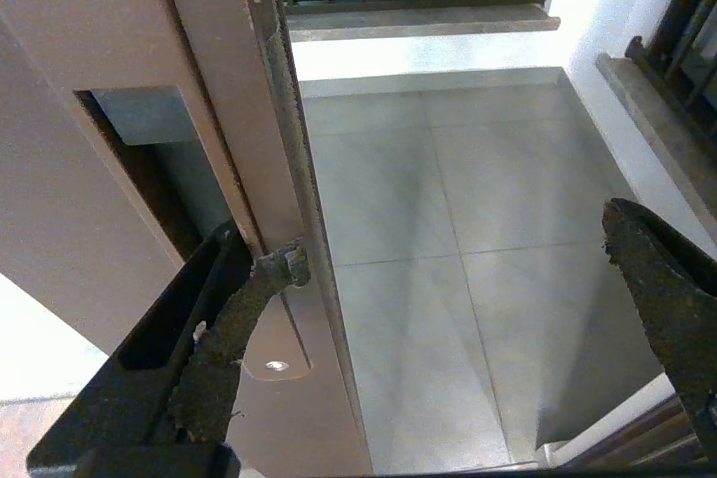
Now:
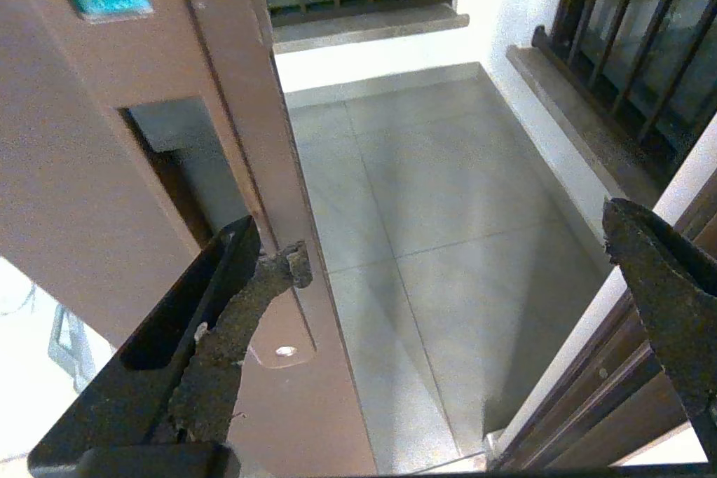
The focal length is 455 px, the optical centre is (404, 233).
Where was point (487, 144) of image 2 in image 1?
[563, 151]
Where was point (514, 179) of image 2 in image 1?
[588, 190]
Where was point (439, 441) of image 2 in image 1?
[491, 443]
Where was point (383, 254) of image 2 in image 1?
[449, 249]
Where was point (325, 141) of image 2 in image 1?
[399, 130]
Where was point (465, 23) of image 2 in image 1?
[555, 26]
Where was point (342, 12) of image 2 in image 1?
[432, 3]
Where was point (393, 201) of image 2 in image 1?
[463, 197]
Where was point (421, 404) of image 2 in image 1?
[476, 404]
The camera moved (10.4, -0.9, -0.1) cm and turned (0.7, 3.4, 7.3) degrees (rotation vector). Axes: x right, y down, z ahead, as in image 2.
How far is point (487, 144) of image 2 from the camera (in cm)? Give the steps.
Match in image 1: (563, 151)
Lens distortion: small
Without the rotation = (563, 151) rotated by (-0.7, -3.4, -7.3) degrees = (522, 141)
Disparity in x = 522 - 487 = 35 px
Pixels from centre = 522 - 404 = 118 px
Depth = (focal length × move right - pixels from centre × move ahead) / disparity = (455 × 10.4 - 118 × (-0.1)) / 35 = (4732 - (-11.8)) / 35 = 4743.8 / 35 = 135.5 cm
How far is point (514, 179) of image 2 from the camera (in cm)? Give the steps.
Match in image 1: (588, 190)
Lens distortion: small
Without the rotation = (588, 190) rotated by (-0.7, -3.4, -7.3) degrees = (551, 176)
Disparity in x = 551 - 514 = 37 px
Pixels from centre = 551 - 404 = 147 px
Depth = (focal length × move right - pixels from centre × move ahead) / disparity = (455 × 10.4 - 147 × (-0.1)) / 37 = (4732 - (-14.7)) / 37 = 4746.7 / 37 = 128.3 cm
